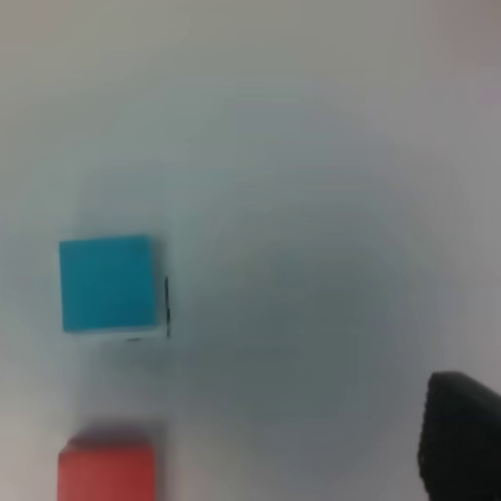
[request] Which way must the camera pan, right or left, for the loose red cube at (106, 471) to leave the frame without ever passing the middle?
[reply] right
[request] Would pulling the loose sky-blue cube at (106, 283) to the right bring it closer to the centre of the photo?
[reply] yes
[request] Hit the loose sky-blue cube at (106, 283) sideways toward the nearest side edge of the frame. Which way is that, left or right?
[reply] left
